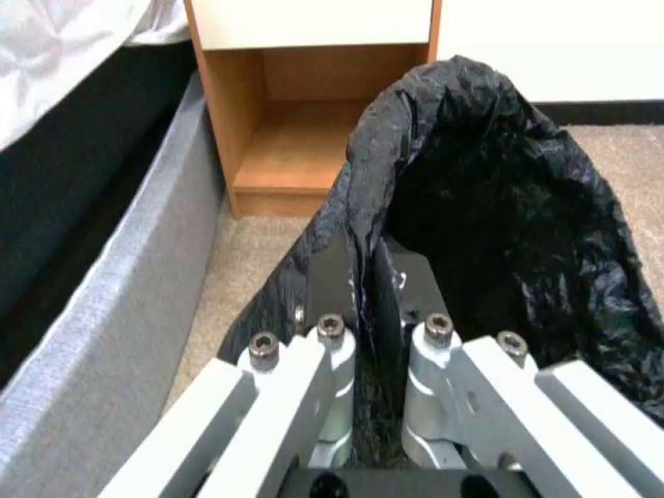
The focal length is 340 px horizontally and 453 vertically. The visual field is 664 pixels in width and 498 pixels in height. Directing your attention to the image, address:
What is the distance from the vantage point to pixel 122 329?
411 millimetres

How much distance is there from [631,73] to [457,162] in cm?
93.0

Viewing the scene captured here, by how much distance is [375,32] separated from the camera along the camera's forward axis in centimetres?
51.0

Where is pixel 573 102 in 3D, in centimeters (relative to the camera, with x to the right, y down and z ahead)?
(61.9, -28.0, 85.3)

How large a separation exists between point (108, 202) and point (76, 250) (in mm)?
77

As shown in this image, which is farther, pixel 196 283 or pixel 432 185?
pixel 196 283

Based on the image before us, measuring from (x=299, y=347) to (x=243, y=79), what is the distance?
736 mm

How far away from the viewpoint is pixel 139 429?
0.451 m

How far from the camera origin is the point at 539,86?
33.23 inches

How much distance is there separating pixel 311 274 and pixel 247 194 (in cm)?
64.1

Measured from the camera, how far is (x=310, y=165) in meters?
0.733

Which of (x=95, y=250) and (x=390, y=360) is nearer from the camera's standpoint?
(x=390, y=360)

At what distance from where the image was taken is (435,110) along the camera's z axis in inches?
6.57

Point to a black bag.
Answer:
(512, 228)

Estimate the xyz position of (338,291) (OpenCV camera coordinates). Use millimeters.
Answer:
(2, 10, 103)

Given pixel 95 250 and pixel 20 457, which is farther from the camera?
pixel 95 250

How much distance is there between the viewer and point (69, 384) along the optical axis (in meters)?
0.342

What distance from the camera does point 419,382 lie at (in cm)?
9.1
